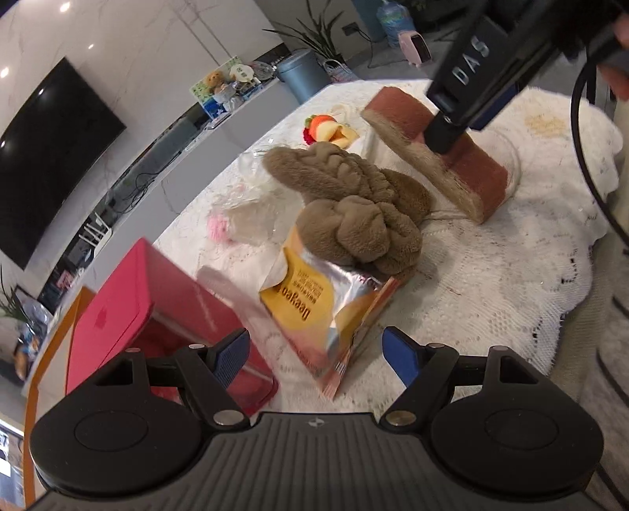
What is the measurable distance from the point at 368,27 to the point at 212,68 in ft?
4.50

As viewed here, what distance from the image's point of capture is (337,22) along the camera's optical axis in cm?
170.7

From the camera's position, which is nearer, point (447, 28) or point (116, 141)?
point (116, 141)

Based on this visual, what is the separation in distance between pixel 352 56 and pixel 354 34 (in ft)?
0.72

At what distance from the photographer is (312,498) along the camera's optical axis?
0.04 metres

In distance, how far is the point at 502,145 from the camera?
22.5 centimetres

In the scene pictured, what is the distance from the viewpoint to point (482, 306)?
6.59 inches

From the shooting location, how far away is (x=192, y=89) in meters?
1.47

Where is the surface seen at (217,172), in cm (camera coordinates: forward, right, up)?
(157.8, -56.0, 51.7)

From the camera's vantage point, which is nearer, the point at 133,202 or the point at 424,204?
the point at 424,204

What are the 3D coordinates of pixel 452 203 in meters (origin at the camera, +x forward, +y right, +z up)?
(0.212, 0.108, 0.047)

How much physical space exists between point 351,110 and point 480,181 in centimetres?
32.1

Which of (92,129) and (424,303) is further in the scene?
(92,129)

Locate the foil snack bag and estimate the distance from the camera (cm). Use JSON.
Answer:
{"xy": [326, 311], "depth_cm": 18.2}

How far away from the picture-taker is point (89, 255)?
1.45 meters

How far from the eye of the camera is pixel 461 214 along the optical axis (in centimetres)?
20.8

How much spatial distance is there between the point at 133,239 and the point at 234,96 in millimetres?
1033

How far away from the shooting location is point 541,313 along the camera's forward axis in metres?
0.14
